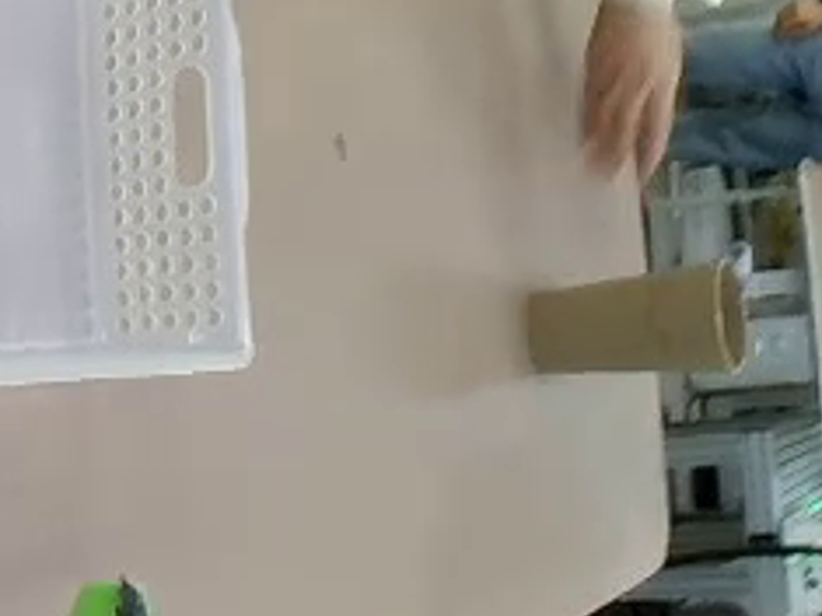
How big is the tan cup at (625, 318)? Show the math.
Physical size ≈ 16.4 cm
Endpoints: (529, 318), (743, 318)
Size in pixels = 743 - 529 = 214 px
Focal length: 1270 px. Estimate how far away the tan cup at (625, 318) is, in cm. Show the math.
Distance from the camera = focal length * physical size / size in pixels = 1270 * 16.4 / 214 = 97.3 cm
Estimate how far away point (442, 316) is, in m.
0.837
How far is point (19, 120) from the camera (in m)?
0.515
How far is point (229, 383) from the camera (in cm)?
62.2
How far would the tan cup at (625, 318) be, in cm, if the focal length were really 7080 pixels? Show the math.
Distance from the camera = focal length * physical size / size in pixels = 7080 * 16.4 / 214 = 542.6 cm
